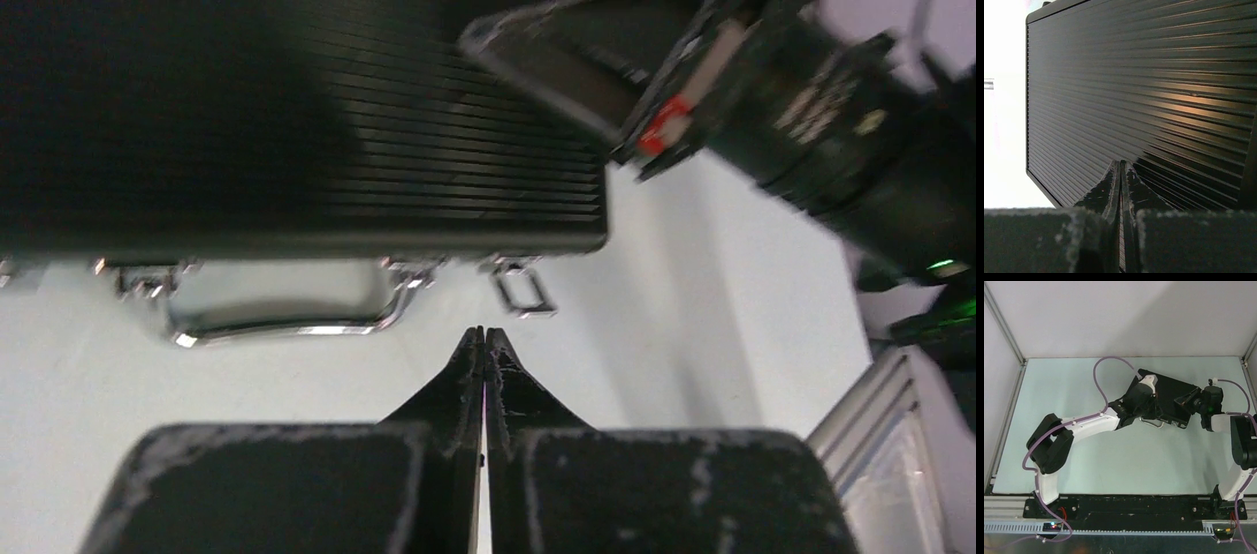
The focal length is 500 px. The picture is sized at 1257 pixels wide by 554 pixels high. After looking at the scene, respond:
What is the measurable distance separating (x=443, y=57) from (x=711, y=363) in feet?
1.00

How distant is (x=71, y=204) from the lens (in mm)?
144

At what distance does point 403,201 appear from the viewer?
19.6 centimetres

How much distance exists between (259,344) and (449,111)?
5.31 inches

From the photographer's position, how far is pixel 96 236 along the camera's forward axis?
0.484 ft

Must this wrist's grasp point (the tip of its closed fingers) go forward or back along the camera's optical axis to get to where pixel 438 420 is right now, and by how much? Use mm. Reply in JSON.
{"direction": "back", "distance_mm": 68}

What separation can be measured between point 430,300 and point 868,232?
0.20 meters

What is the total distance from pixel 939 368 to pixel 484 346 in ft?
0.55

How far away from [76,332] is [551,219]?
20.1cm

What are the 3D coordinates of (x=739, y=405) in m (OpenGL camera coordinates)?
(0.200, -0.102, -0.399)

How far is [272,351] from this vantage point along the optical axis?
229 mm

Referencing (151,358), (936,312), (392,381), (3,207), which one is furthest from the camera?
(392,381)

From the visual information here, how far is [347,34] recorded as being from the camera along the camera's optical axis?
18.6 centimetres

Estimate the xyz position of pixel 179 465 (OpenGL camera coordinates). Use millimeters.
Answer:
(-21, -13, -33)

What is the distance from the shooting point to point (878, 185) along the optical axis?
0.555 ft

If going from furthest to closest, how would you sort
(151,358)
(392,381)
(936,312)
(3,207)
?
(392,381) → (151,358) → (936,312) → (3,207)

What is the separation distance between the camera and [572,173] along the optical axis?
238 millimetres

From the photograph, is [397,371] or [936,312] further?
[397,371]

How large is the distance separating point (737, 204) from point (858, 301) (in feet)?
0.86

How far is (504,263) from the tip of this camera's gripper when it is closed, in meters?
0.09

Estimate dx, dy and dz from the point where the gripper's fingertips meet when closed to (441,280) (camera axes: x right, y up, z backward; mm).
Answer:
(-26, 18, -122)

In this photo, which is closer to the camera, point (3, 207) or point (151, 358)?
point (3, 207)

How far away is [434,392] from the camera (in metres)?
0.10

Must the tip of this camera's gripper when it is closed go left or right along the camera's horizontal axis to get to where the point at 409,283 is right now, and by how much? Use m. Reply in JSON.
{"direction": "left", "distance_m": 0.037}

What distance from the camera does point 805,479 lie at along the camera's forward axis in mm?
32

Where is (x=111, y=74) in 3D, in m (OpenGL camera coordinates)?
(-0.116, 0.062, -0.150)

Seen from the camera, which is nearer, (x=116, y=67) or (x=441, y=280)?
(x=116, y=67)
